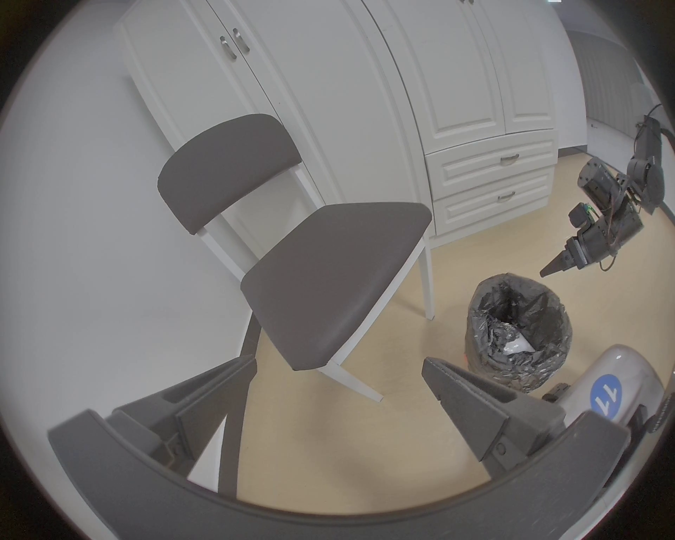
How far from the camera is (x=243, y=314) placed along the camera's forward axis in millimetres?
868

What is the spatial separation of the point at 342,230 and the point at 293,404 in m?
0.645

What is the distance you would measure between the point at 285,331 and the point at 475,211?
2.949 feet

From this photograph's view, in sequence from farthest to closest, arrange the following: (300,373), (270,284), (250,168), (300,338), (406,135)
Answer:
1. (300,373)
2. (406,135)
3. (250,168)
4. (270,284)
5. (300,338)

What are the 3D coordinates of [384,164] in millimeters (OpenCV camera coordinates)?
(165, -368, 568)

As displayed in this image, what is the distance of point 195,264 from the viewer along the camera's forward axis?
685mm

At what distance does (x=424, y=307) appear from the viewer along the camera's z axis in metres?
0.651

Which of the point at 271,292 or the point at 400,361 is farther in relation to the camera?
the point at 400,361

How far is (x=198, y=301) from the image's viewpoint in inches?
25.26

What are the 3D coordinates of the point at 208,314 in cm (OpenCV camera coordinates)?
(-55.1, 18.7, 67.0)

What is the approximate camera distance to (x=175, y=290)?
55.8cm

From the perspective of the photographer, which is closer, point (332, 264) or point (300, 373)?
point (332, 264)

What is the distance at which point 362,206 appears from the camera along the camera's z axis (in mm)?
455

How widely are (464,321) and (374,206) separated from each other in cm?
49.7

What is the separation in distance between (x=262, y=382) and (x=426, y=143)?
1.150 m

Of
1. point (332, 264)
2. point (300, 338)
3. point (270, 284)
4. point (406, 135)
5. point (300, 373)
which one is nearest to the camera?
point (300, 338)

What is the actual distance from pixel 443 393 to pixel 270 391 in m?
0.813

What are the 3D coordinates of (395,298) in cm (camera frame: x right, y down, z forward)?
(24.6, 11.7, 74.0)

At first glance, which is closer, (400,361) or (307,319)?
(307,319)

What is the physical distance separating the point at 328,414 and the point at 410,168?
2.954 ft

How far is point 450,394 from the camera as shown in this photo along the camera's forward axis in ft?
0.196

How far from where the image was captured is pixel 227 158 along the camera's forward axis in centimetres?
37.4

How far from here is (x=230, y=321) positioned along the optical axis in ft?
2.546
